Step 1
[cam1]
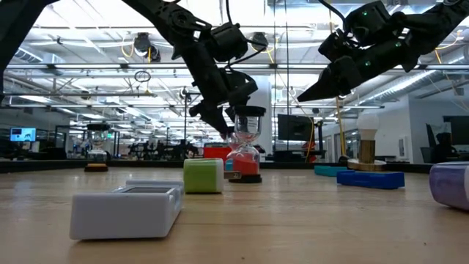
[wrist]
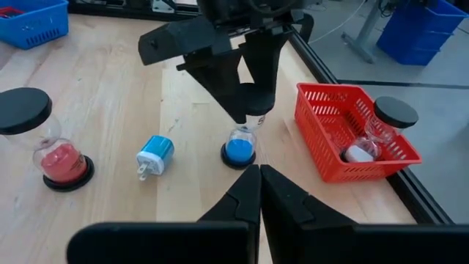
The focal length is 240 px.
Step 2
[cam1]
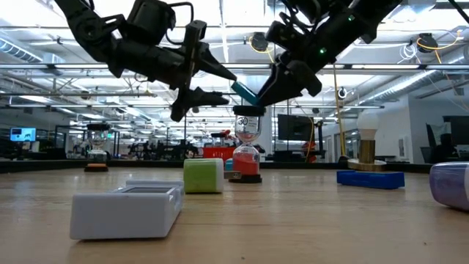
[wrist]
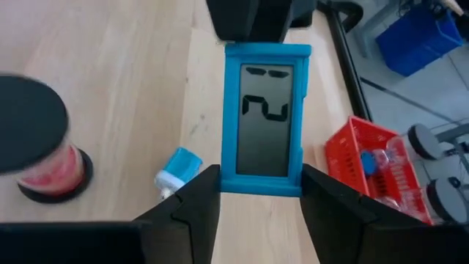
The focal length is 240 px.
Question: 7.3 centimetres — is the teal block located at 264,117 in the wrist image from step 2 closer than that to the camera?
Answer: No

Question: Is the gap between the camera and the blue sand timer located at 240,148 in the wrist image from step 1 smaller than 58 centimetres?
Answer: Yes

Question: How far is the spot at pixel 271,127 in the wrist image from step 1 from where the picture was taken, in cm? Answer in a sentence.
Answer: I'd estimate 36.3 centimetres.

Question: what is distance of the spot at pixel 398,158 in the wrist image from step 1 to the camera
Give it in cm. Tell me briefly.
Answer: Around 29.9 centimetres.

